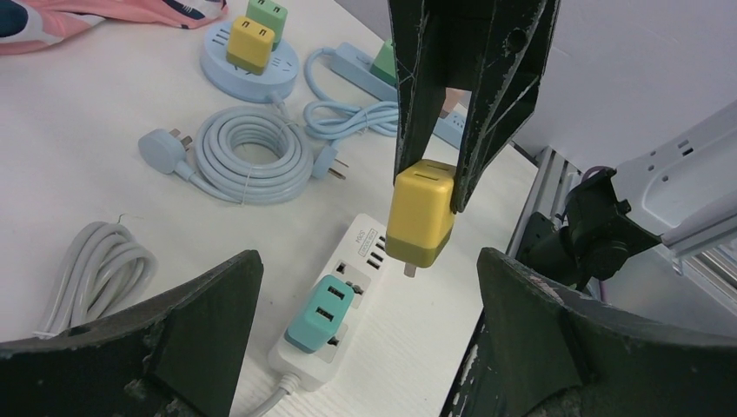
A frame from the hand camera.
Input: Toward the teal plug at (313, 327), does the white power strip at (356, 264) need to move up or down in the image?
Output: Down.
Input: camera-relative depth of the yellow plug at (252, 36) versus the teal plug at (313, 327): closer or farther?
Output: Farther.
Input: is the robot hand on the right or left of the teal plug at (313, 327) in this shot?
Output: Right.
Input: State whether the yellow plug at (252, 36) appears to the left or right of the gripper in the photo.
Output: Left.
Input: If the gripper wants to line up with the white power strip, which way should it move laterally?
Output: Left.
